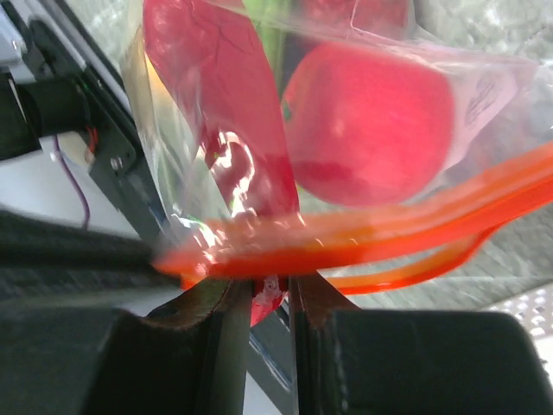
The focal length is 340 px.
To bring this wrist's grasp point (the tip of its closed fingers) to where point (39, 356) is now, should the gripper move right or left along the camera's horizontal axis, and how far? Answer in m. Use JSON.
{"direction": "left", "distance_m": 0.017}

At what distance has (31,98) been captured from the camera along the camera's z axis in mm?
338

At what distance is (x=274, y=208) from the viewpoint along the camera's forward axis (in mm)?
107

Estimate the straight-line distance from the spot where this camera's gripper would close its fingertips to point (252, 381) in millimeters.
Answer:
394

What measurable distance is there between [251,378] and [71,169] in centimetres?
38.9

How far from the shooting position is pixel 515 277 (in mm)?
250

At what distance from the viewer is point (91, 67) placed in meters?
0.382

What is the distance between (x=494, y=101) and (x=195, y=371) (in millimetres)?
234

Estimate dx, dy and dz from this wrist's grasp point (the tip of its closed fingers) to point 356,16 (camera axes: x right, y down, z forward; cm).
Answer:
(5.3, -14.0, 6.8)

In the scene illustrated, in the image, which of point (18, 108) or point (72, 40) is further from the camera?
point (72, 40)

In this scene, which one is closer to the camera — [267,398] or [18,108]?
[18,108]

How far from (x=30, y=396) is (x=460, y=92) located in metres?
0.242

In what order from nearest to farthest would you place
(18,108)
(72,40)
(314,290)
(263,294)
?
1. (314,290)
2. (263,294)
3. (18,108)
4. (72,40)

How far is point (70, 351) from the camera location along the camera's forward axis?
0.103ft

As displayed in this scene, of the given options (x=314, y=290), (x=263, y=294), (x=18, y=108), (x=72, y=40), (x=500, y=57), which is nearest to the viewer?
(x=314, y=290)

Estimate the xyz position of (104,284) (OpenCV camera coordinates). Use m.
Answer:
(-0.042, 0.019, 0.080)

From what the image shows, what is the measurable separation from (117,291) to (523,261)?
26.8cm

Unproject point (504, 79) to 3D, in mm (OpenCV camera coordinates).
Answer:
(136, -78, 207)

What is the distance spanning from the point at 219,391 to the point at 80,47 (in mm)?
431

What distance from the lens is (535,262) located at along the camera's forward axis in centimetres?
23.9

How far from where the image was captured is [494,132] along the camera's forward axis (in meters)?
0.218

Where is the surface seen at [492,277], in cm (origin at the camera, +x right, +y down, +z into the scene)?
(16.1, 5.5, 25.7)

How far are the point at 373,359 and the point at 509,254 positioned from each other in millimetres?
267

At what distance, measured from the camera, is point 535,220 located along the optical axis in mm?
229

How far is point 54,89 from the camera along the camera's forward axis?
359 mm

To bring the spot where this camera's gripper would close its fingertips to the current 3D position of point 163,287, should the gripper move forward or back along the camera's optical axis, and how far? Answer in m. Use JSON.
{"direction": "back", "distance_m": 0.056}

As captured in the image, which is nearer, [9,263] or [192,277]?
[9,263]
